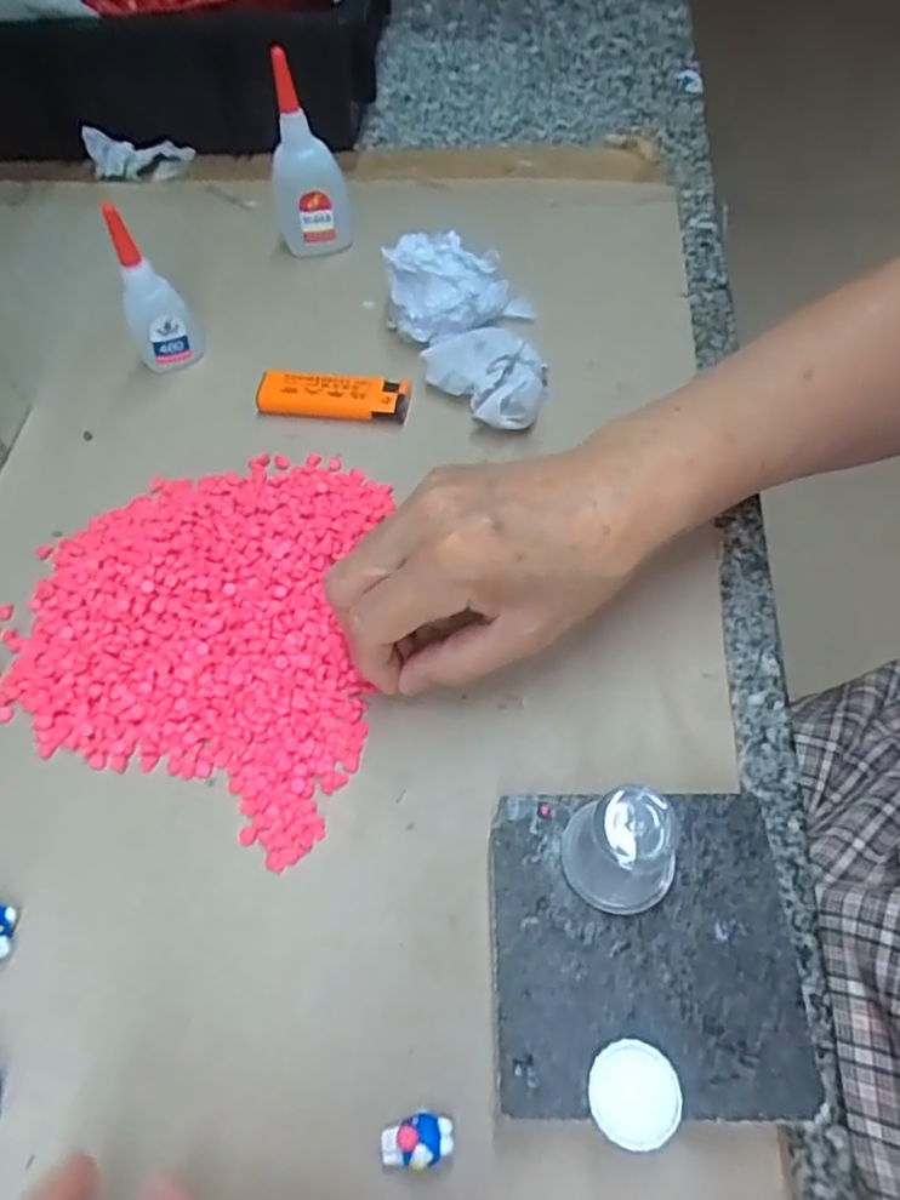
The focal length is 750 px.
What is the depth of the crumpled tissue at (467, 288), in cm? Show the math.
Opposite edges: (387, 310), (533, 311)
Actual span ≈ 8.2 cm
Span in pixels = √((533 − 387)² + (311 − 310)²) = 146 px
Depth = focal length × actual span ÷ span in pixels = 750 × 8.2 ÷ 146 = 42.1 cm
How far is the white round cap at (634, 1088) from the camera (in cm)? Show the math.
Opposite edges: (634, 1039), (634, 1152)
Actual span ≈ 3.4 cm
Span in pixels = 1152 − 1039 = 113 px
Depth = focal length × actual span ÷ span in pixels = 750 × 3.4 ÷ 113 = 22.6 cm
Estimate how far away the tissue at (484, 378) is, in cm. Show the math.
Opposite edges: (424, 378), (547, 378)
Actual span ≈ 6.4 cm
Span in pixels = 547 − 424 = 123 px
Depth = focal length × actual span ÷ span in pixels = 750 × 6.4 ÷ 123 = 39.0 cm
